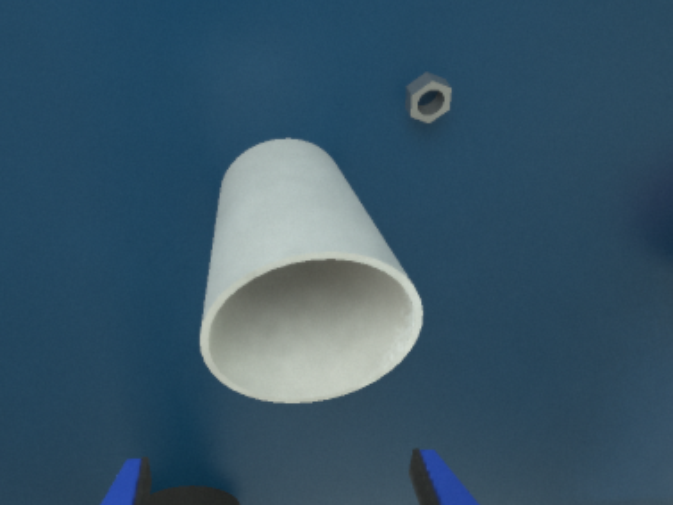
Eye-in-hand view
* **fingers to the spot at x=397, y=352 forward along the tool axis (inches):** 2.9
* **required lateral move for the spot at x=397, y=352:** right
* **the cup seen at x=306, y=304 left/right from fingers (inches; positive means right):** +0.8
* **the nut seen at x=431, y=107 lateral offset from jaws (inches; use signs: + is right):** +2.8
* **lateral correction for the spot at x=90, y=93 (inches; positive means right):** -2.7
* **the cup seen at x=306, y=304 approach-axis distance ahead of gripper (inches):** 4.7
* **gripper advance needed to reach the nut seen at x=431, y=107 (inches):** 5.7
